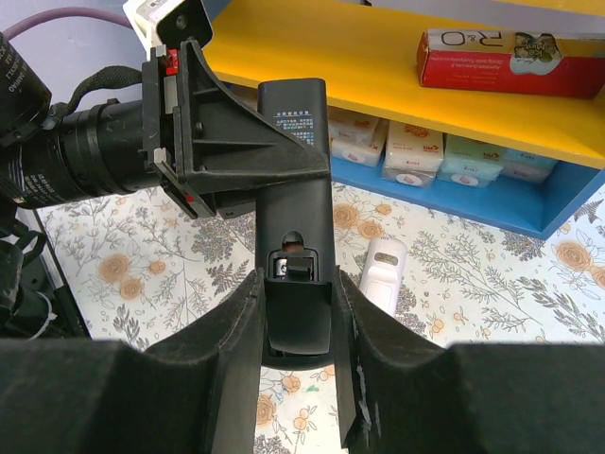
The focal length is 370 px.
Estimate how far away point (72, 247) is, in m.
0.487
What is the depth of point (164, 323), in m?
0.427
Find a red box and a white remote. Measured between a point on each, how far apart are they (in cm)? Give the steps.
Red box: at (488, 61), depth ≈ 37.7 cm
White remote: at (383, 270), depth ≈ 42.9 cm
Offset in the image plane ≈ 24.0 cm
Depth offset = 42.9 − 37.7 = 5.2 cm
Straight-line distance = √(offset in the image plane² + depth offset²) = √(24.0² + 5.2²) = 24.6 cm
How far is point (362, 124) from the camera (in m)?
0.488
